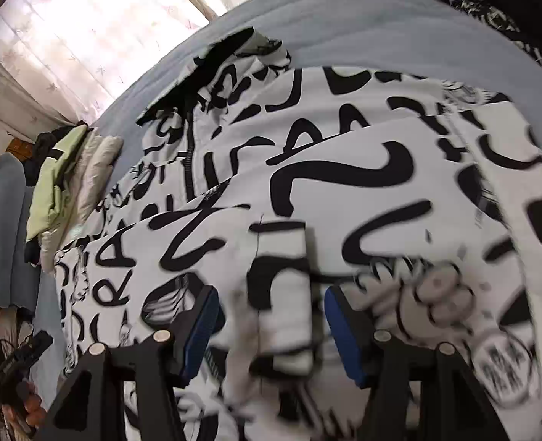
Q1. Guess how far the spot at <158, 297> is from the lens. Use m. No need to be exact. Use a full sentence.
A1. The spot at <158, 297> has a depth from the camera of 0.18 m.

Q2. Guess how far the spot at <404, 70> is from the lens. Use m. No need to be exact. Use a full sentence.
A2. The spot at <404, 70> has a depth from the camera of 0.19 m.

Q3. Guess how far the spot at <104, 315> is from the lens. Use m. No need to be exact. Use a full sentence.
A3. The spot at <104, 315> has a depth from the camera of 0.21 m.

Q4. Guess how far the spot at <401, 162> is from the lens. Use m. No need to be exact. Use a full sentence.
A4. The spot at <401, 162> has a depth from the camera of 0.15 m.

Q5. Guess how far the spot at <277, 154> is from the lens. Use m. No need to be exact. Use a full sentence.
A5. The spot at <277, 154> has a depth from the camera of 0.21 m.

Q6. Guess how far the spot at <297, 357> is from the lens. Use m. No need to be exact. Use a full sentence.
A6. The spot at <297, 357> has a depth from the camera of 0.11 m.

